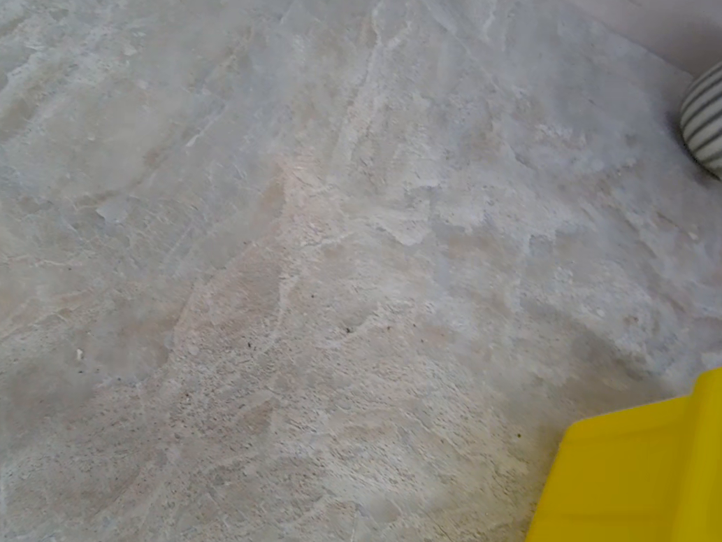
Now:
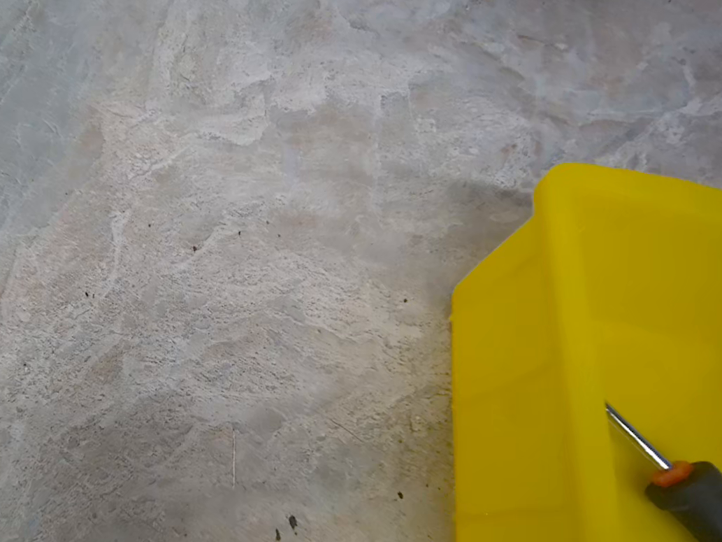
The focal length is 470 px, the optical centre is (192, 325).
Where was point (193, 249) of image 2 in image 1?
[346, 330]
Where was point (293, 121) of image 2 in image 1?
[451, 235]
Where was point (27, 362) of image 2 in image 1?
[190, 394]
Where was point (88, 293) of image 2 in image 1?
[250, 344]
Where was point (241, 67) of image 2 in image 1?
[414, 168]
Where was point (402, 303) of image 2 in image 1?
[516, 437]
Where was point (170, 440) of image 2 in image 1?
[301, 504]
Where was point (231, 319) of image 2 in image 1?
[369, 407]
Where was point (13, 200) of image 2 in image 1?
[198, 235]
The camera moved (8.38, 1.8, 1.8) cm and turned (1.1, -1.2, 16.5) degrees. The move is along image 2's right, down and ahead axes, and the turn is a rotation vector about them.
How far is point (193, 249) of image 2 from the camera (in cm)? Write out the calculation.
In image 1: (346, 330)
Lens distortion: small
Corrected for the turn = (346, 330) rotated by (-1.1, 1.2, -16.5) degrees = (353, 293)
Disparity in x = 353 − 193 = 160 px
Pixels from centre = 353 − 192 = 161 px
Depth = (focal length × move right − pixels from centre × move ahead) / disparity = (470 × 8.38 − 161 × 1.8) / 160 = (3938.6 − 289.8) / 160 = 3648.8 / 160 = 22.8 cm
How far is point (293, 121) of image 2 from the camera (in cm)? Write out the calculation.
In image 1: (451, 235)
Lens distortion: small, but non-square pixels can throw off triangulation
Depth ≈ 25.9 cm
